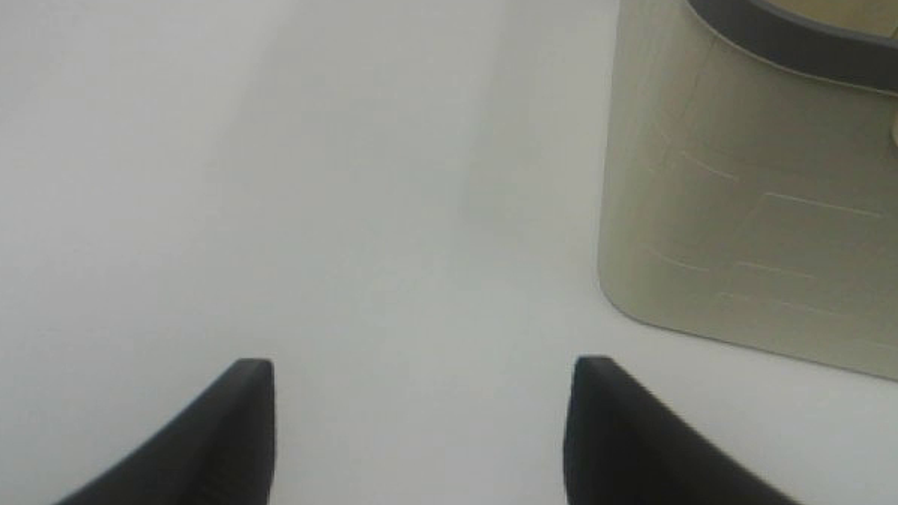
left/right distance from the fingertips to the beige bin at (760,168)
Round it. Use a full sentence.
The off-center distance of the beige bin at (760,168) from the gripper centerline is 14 centimetres to the right.
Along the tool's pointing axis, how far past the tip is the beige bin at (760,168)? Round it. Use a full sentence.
The along-axis distance from the fingertips to the beige bin at (760,168) works out to 19 centimetres.
